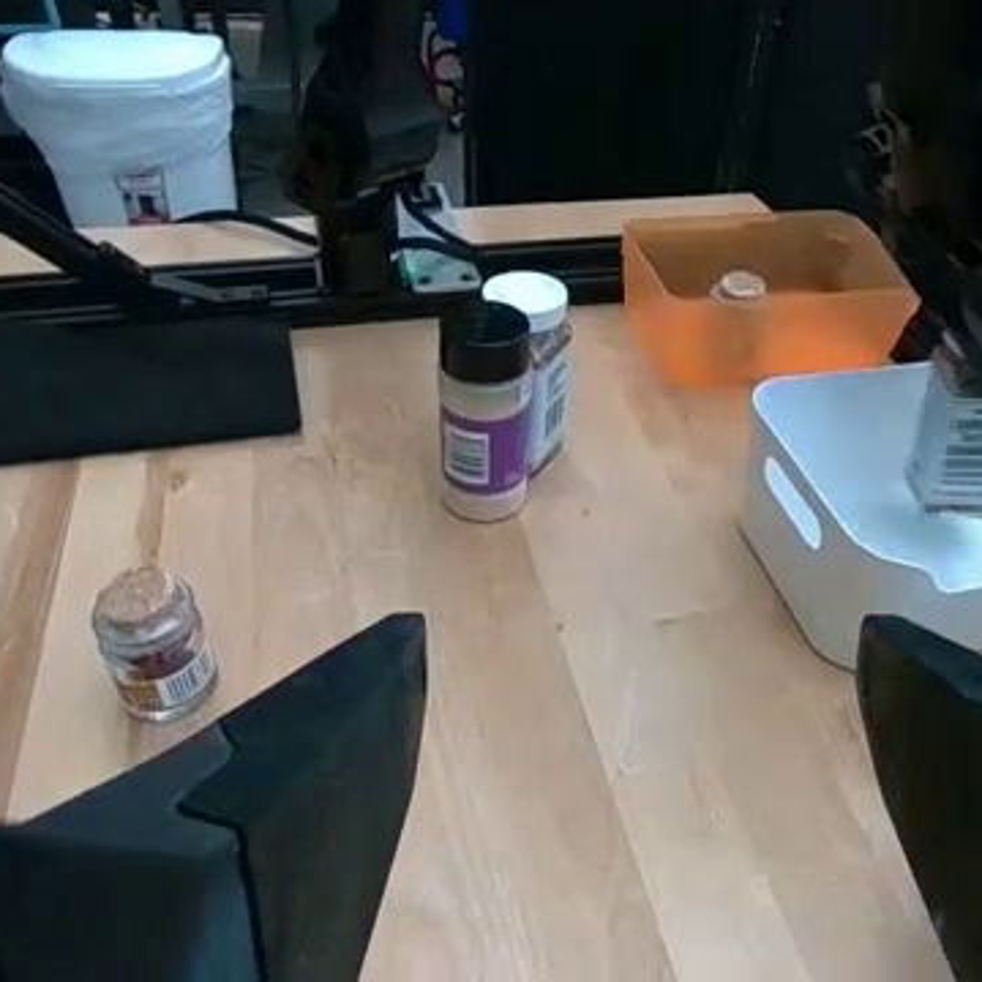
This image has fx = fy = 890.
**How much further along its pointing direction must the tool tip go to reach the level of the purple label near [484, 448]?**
Approximately 334 mm.

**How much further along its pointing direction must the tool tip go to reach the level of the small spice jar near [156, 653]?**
Approximately 207 mm.

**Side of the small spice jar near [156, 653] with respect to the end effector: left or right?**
Left.

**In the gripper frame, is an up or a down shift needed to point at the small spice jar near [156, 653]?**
Down.

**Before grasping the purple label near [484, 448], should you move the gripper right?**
No.

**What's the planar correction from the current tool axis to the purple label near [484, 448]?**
Left: 51 mm and down: 80 mm.

